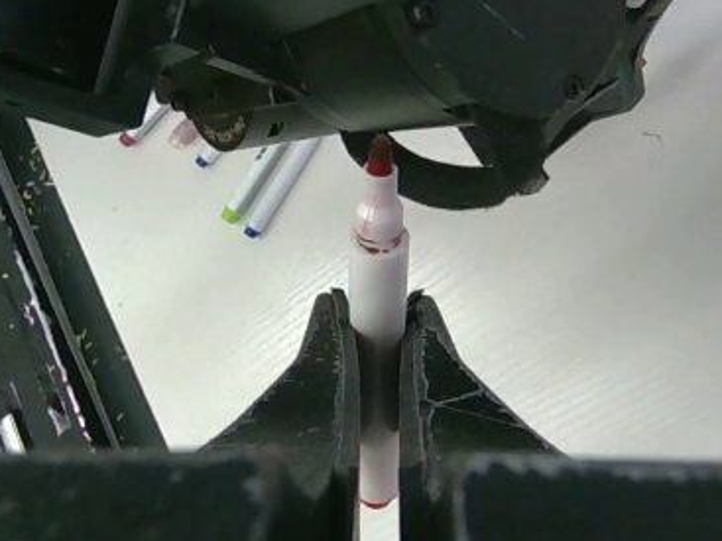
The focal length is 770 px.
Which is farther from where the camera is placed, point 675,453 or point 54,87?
point 675,453

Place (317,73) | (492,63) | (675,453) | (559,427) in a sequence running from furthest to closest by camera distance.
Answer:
(559,427)
(675,453)
(317,73)
(492,63)

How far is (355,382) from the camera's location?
101mm

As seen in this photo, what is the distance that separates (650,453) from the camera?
33.7 cm

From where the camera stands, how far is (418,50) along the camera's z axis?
0.126m

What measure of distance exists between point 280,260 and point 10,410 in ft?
0.673

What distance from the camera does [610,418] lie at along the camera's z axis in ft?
1.133

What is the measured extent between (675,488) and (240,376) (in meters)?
0.403

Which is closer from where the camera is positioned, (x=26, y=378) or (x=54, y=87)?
(x=54, y=87)

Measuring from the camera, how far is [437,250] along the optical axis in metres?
0.387

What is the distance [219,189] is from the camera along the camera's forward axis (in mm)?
445

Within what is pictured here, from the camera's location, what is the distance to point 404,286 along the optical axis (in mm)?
118

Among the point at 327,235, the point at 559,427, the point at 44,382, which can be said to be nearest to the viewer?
the point at 559,427

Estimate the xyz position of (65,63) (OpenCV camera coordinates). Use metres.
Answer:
(-0.060, -0.042, 0.156)

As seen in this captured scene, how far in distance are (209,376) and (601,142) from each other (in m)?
0.243

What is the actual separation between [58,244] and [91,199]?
0.041 metres

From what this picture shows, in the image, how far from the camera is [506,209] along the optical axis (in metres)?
0.375

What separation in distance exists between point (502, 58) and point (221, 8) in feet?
0.179

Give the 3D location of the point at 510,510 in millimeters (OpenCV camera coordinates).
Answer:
(7, 10, 34)

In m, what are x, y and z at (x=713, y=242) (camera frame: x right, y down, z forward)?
(0.157, -0.012, 0.335)

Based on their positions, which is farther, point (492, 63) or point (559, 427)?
point (559, 427)

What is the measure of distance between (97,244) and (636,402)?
0.325 m

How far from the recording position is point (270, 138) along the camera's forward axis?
195 mm
